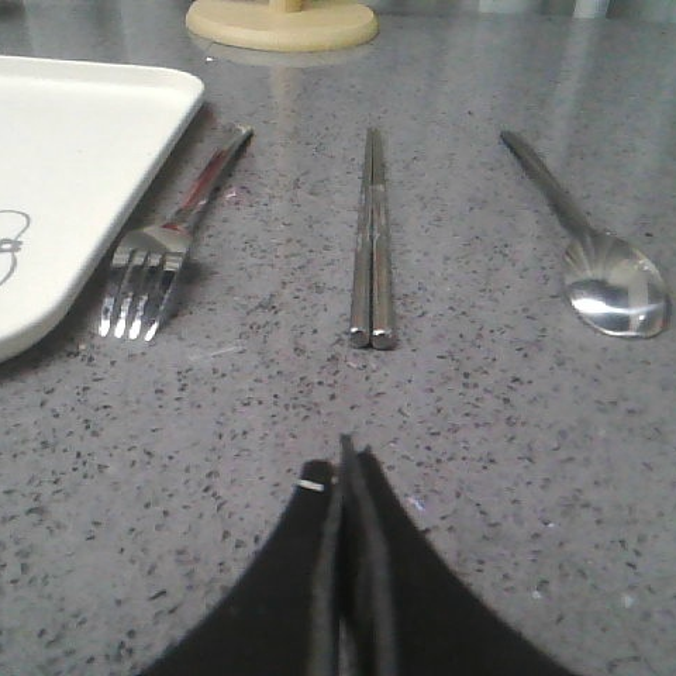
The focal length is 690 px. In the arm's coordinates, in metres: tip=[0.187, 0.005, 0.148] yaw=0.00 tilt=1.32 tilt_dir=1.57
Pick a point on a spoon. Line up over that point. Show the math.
Spoon: pixel (614, 288)
Going straight down, the gripper lands at: (347, 654)
Error right in the image ~ 0.100 m
Error up in the image ~ 0.140 m
Image right, in the arm's axes = (cos(yaw), sin(yaw)) = (cos(0.00), sin(0.00)) = (1.000, 0.000)
Image up, in the arm's axes = (-sin(yaw), cos(yaw)) = (0.000, 1.000)
Move = error right * image right + error up * image up = 0.100 * (1.000, 0.000) + 0.140 * (0.000, 1.000) = (0.100, 0.140) m
New position = tip + move = (0.187, 0.005) + (0.100, 0.140) = (0.287, 0.145) m
Distance to move = sqrt(0.100**2 + 0.140**2) = 0.172 m
Already lined up (within 0.02 m)? 0.172 >= 0.02, so no
